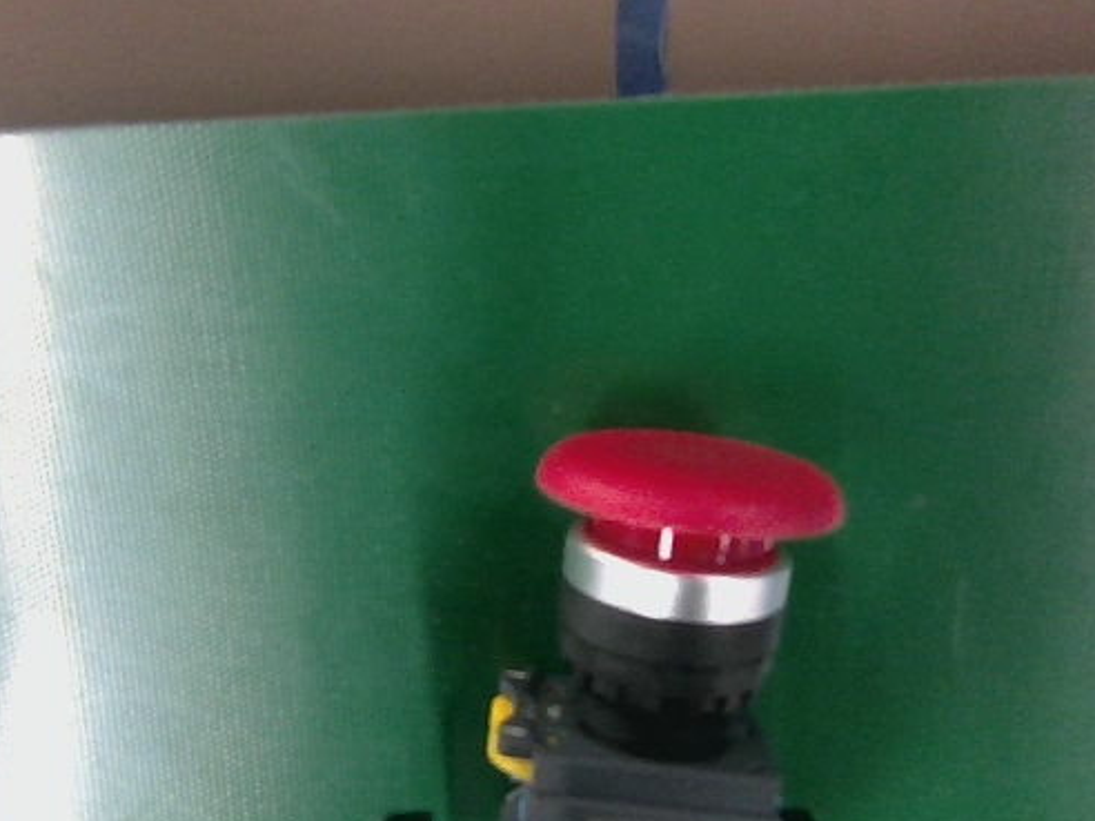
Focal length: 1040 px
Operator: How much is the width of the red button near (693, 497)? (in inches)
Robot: It measures about 0.7 inches.
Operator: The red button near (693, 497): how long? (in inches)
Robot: Probably 1.6 inches.
